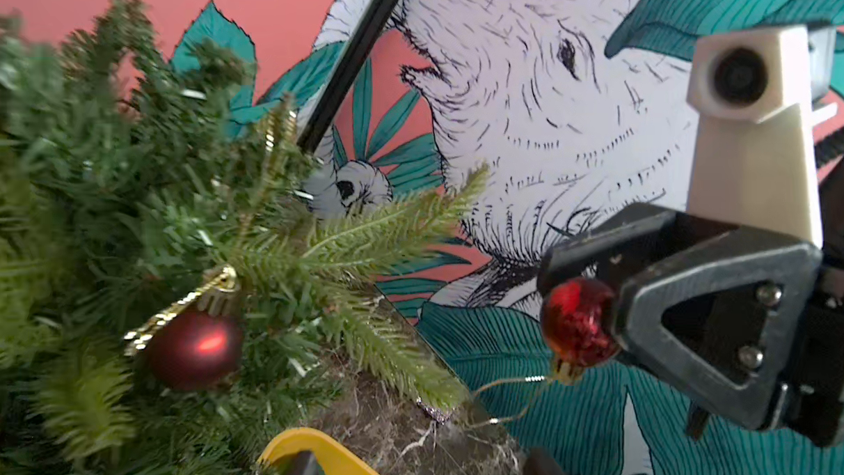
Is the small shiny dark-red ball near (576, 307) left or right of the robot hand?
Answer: right
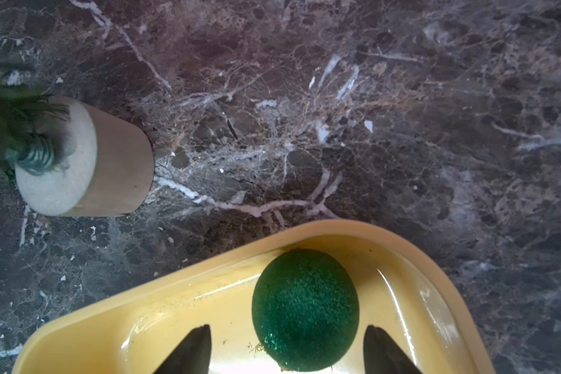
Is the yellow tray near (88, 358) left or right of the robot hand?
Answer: left
